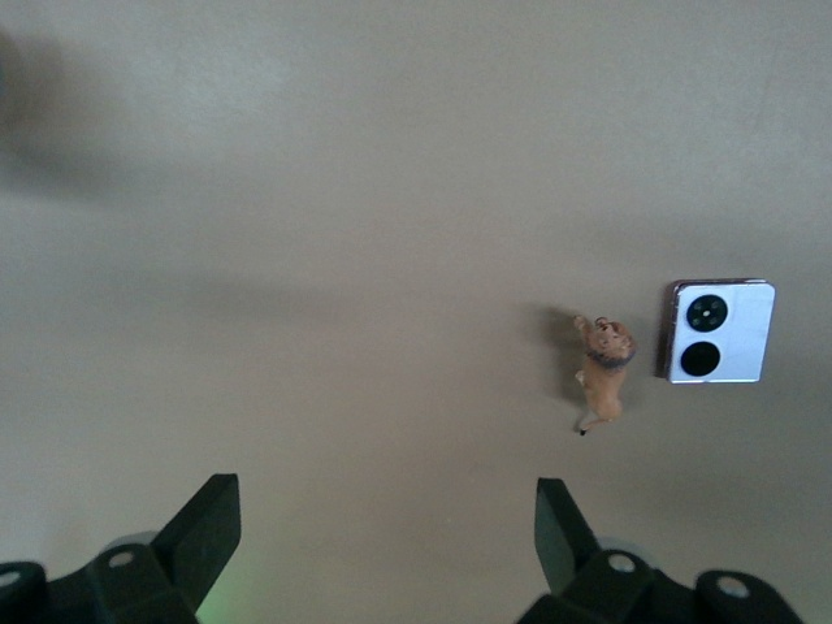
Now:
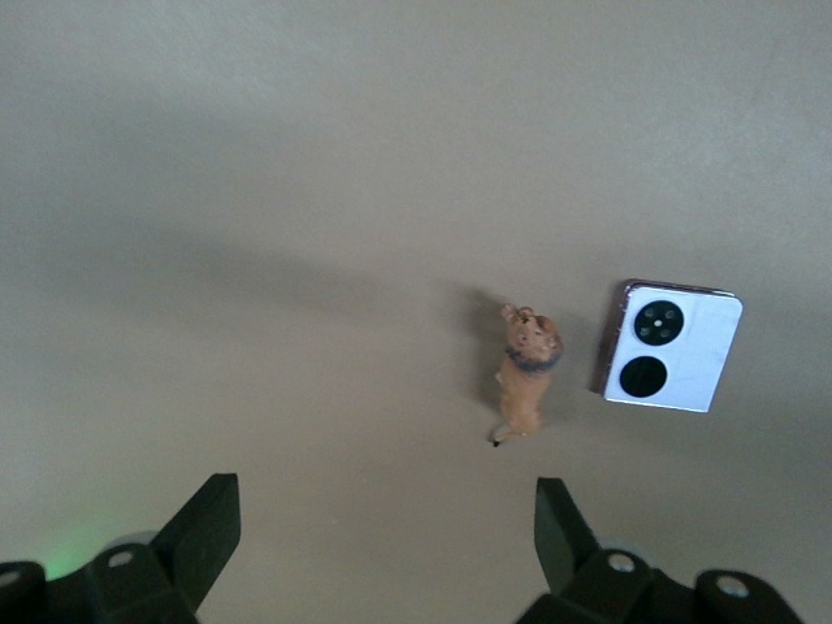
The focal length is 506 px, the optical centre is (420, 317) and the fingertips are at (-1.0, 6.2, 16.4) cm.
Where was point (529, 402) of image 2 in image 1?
[612, 392]
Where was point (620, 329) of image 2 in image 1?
[675, 323]
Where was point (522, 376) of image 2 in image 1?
[604, 373]
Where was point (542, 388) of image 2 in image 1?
[621, 379]
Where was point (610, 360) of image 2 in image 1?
[670, 349]
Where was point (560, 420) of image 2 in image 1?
[636, 405]
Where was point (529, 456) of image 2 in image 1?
[613, 440]
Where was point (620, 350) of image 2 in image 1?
[678, 339]
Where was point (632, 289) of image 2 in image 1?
[680, 289]
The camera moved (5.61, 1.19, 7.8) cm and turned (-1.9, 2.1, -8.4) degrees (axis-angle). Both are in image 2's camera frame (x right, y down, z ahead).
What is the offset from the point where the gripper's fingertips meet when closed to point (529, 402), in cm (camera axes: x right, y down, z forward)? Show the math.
Same point in image 1: (612, 392)
Lens distortion: small
Without the rotation = (612, 392) rotated by (1.9, -2.1, 8.4) degrees = (579, 400)
Parallax in x = 579 - 529 = 50 px
Pixels from centre = 579 - 420 = 159 px
Depth = (focal length * move right - pixels from centre * move ahead) / parallax = (506 * 5.61 - 159 * 7.8) / 50 = (2838.66 - 1240.2) / 50 = 1598.46 / 50 = 32.0 cm
Right of the camera = (x - centre x) * depth / focal length = (529 - 420) * 32.0 / 506 = 6.9 cm
Down from the camera = (y - centre y) * depth / focal length = (402 - 317) * 32.0 / 506 = 5.4 cm
Offset = (right, down, depth) - fingertips = (6.9, 5.4, 32.0) - (-1.0, 6.2, 16.4) = (7.9, -0.8, 15.6) cm
Is that point where the fingertips would close? no
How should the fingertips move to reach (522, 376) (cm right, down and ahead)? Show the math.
Same point in image 1: (604, 373)
Lens distortion: small
Without the rotation = (604, 373) rotated by (1.9, -2.1, 8.4) degrees = (574, 380)
Parallax in x = 574 - 522 = 52 px
Pixels from centre = 574 - 420 = 154 px
Depth = (focal length * move right - pixels from centre * move ahead) / parallax = (506 * 5.61 - 154 * 7.8) / 52 = (2838.66 - 1201.2) / 52 = 1637.46 / 52 = 31.5 cm
Right of the camera = (x - centre x) * depth / focal length = (522 - 420) * 31.5 / 506 = 6.3 cm
Down from the camera = (y - centre y) * depth / focal length = (376 - 317) * 31.5 / 506 = 3.7 cm
Offset = (right, down, depth) - fingertips = (6.3, 3.7, 31.5) - (-1.0, 6.2, 16.4) = (7.3, -2.5, 15.1) cm
Is that point where the fingertips would close? no
